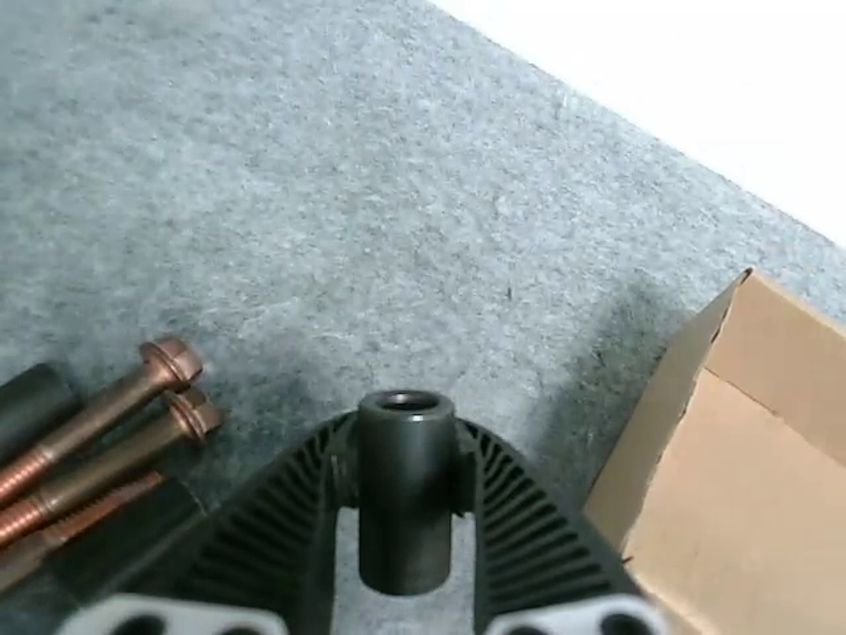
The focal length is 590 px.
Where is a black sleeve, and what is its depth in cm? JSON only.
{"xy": [406, 488], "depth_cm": 10.9}
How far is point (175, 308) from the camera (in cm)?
19.7
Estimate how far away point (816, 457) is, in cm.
24.7
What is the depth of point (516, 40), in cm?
40.0
